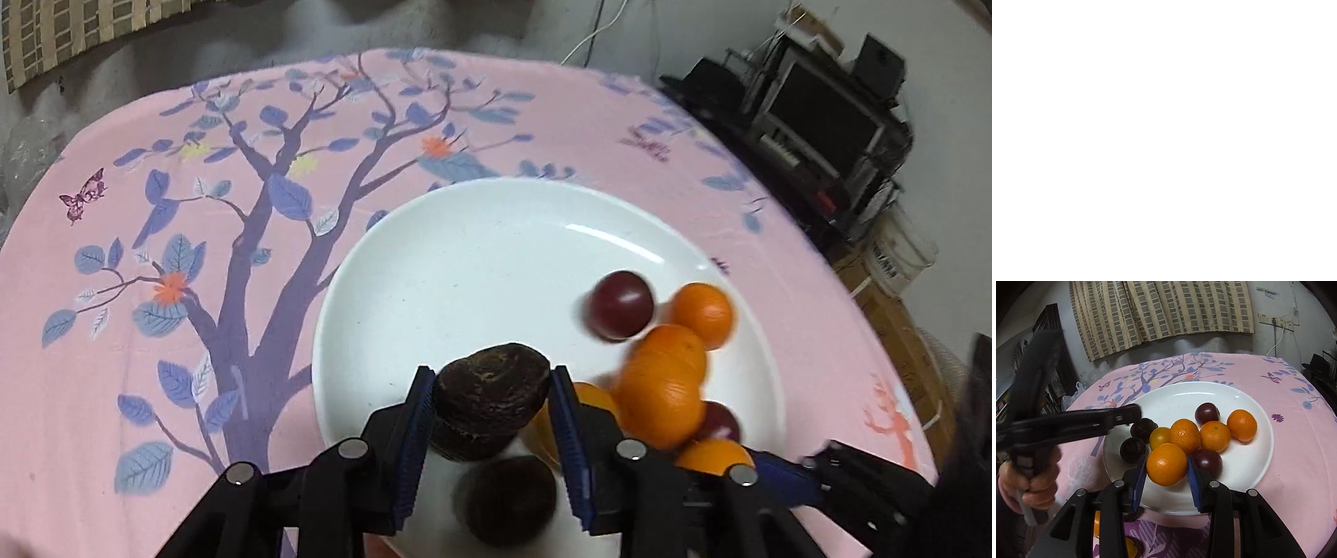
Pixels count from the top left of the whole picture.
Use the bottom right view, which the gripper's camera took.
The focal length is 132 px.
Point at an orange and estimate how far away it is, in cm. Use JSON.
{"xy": [1166, 464], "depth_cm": 10.1}
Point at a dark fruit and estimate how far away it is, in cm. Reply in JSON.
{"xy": [1132, 516], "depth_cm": 12.0}
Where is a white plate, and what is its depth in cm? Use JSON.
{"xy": [1247, 472], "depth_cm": 12.5}
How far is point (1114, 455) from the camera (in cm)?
18.0
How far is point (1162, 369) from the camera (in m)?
0.443
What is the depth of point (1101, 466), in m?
0.197
